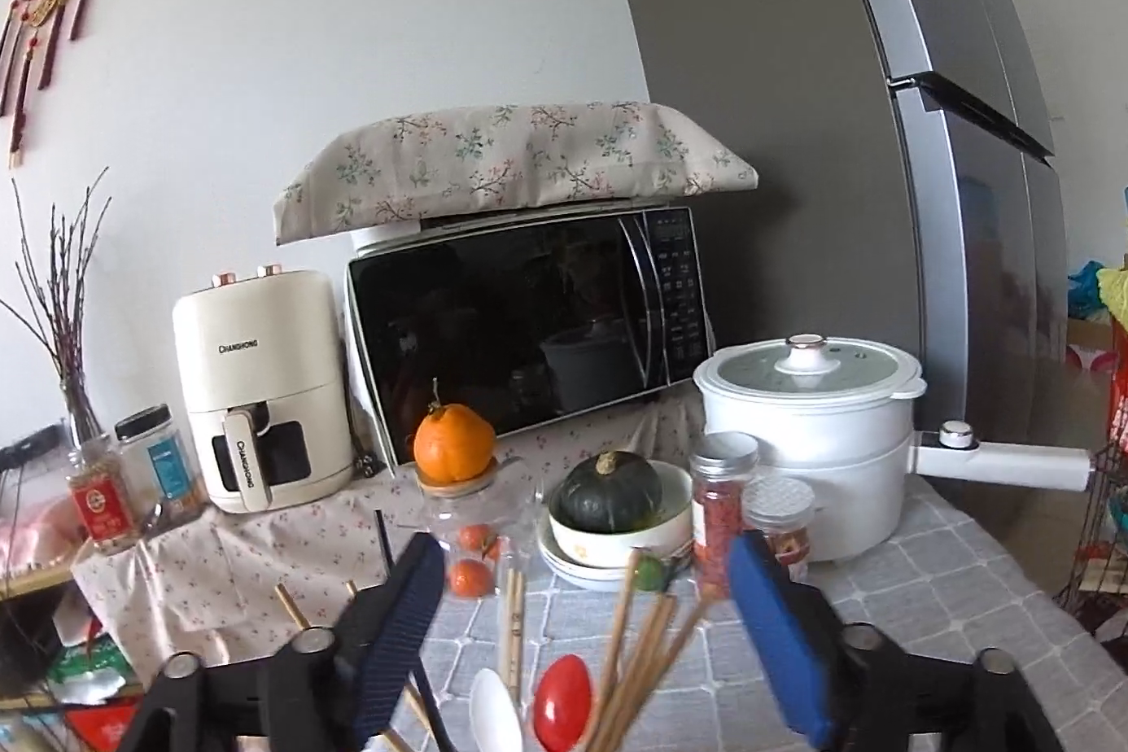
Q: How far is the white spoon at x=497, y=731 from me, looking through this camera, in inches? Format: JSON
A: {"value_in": 7.1}
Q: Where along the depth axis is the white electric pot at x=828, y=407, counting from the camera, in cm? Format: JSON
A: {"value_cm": 37.3}
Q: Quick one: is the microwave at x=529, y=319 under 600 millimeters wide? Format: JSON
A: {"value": true}
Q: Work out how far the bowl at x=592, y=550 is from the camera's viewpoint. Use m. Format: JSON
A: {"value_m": 0.441}
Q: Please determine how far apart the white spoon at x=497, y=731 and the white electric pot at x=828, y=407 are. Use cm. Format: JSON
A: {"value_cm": 33.1}
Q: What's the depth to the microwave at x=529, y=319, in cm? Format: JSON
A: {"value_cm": 57.8}
